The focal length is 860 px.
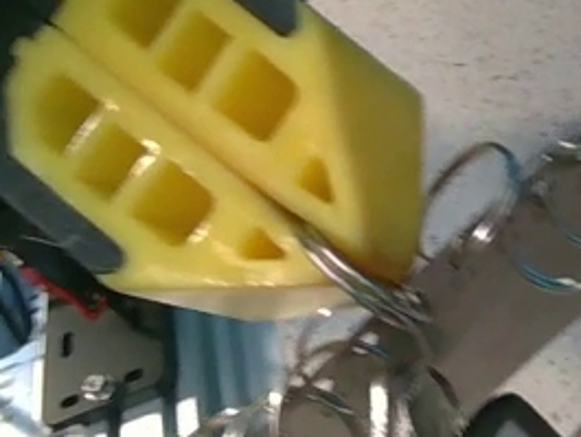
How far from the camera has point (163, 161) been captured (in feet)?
0.430

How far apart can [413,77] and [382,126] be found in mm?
378

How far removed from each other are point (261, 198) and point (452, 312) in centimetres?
3.4

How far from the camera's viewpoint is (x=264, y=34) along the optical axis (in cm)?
12.4

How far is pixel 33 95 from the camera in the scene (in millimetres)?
140

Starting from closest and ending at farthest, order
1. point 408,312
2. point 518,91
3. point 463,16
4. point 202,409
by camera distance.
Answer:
point 408,312
point 202,409
point 518,91
point 463,16

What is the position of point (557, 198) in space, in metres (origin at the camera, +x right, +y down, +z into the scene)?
(0.044, -0.003, 0.137)

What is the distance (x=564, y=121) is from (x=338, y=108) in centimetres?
33.6

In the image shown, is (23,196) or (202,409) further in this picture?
(202,409)

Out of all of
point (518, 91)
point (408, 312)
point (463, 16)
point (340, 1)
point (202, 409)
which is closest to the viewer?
point (408, 312)

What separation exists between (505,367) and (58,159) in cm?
7.7

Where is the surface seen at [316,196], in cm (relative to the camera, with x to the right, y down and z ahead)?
(0.4, -0.3, 12.1)

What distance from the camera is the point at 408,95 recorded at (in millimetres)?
134

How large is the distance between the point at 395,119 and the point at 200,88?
2.9 cm

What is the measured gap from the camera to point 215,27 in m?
0.129

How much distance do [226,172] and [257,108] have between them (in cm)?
1.0

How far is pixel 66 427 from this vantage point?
1.450 feet

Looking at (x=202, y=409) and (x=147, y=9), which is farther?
(x=202, y=409)

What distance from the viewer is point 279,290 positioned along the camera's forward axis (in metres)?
0.123

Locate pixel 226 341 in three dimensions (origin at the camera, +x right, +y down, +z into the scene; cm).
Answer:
(-3.1, 6.1, 44.0)

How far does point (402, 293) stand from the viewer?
123 millimetres

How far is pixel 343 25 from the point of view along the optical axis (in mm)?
548
